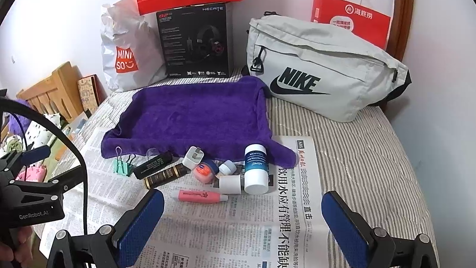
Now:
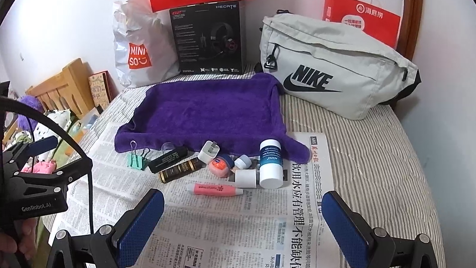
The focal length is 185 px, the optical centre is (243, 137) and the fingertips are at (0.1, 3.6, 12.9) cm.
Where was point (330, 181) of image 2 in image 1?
[317, 186]
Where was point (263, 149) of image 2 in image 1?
[248, 154]
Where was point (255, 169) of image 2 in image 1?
[240, 175]
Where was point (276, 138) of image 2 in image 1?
[262, 143]
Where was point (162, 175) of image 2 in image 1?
[147, 181]
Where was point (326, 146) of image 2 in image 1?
[314, 150]
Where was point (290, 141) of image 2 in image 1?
[276, 146]
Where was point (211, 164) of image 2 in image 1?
[195, 170]
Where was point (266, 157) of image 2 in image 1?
[251, 163]
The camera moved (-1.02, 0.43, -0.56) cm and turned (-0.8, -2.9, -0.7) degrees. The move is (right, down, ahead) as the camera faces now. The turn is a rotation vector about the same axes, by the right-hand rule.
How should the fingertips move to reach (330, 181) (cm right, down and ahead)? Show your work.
Same point in image 1: (317, 186)
Lens distortion: too large to triangulate
Estimated depth ≈ 27.8 cm
Right of the camera ≈ 14.4 cm
Down from the camera ≈ 7.3 cm
From the fingertips = (right, down, depth) - fingertips = (14.4, 7.3, 27.8) - (0.1, 3.6, 12.9) = (14.3, 3.7, 14.9) cm
Would the fingertips close on that exact spot? no
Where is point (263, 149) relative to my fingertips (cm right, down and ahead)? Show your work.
Same point in image 1: (248, 154)
Lens distortion: small
Corrected for the turn = (248, 154) rotated by (0.8, 2.9, 0.7) degrees = (257, 152)
Parallax in x = 257 - 263 = -6 px, too small to triangulate
Estimated depth ≈ 29.7 cm
Right of the camera = (x - centre x) · depth / focal length = (263 - 243) · 29.7 / 185 = 3.2 cm
Down from the camera = (y - centre y) · depth / focal length = (149 - 137) · 29.7 / 185 = 1.9 cm
From the fingertips = (right, down, depth) - fingertips = (3.2, 1.9, 29.7) - (0.1, 3.6, 12.9) = (3.1, -1.7, 16.8) cm
Would the fingertips close on that exact spot? no
